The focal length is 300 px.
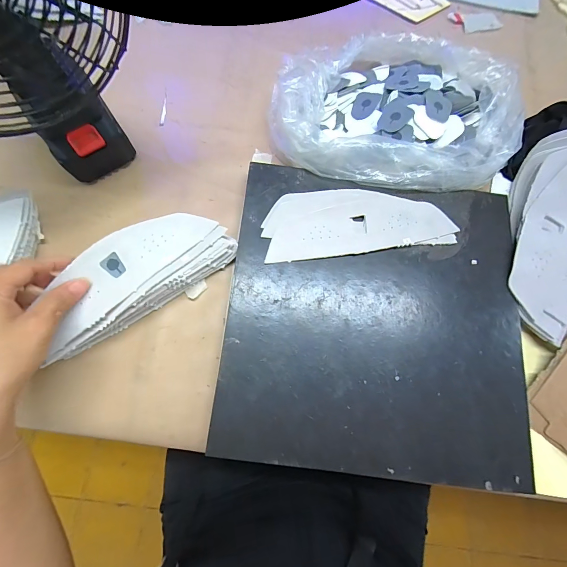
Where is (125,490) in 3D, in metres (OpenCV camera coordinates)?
(-0.471, 0.616, 0.898)

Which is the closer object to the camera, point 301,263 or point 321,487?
point 301,263

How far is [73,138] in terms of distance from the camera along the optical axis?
1.009 feet

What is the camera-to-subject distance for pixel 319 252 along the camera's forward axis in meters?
0.32

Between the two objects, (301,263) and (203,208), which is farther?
(203,208)

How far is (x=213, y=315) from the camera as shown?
0.33 meters

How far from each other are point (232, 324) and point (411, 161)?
0.26m

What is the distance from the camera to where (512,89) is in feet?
1.07

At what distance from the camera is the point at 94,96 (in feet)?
0.99

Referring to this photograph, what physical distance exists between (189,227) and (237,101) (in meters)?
0.20

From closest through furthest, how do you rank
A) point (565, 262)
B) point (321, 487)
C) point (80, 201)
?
1. point (565, 262)
2. point (80, 201)
3. point (321, 487)

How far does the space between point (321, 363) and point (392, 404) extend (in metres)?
0.08

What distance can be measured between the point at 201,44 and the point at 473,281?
46.5cm

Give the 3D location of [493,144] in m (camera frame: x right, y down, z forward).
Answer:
(0.231, -0.153, 0.331)

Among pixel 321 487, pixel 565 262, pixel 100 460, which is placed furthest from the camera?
pixel 100 460

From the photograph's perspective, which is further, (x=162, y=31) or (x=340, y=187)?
(x=162, y=31)

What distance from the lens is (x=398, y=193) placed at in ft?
1.12

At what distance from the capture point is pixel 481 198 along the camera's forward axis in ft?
1.13

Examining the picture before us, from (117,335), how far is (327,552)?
31.9 cm

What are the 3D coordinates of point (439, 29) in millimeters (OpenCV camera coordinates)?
(229, -374, 443)

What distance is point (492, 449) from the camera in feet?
0.90

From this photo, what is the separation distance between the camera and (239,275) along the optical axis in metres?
0.31

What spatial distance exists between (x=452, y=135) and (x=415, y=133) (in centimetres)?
4.2
